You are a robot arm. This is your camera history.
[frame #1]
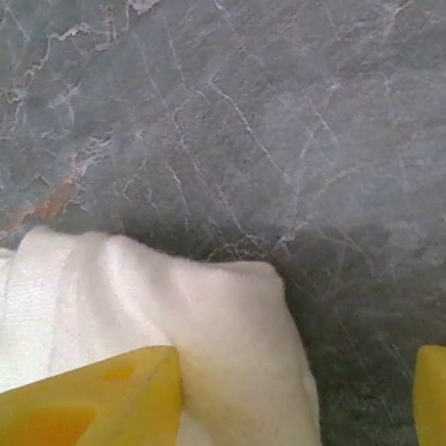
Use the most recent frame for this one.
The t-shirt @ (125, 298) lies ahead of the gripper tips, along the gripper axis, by 1.7 centimetres.
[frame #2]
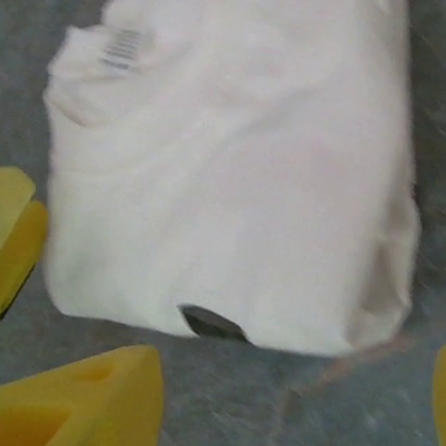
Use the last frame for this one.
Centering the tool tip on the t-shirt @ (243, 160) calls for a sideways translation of 2.1 centimetres left.
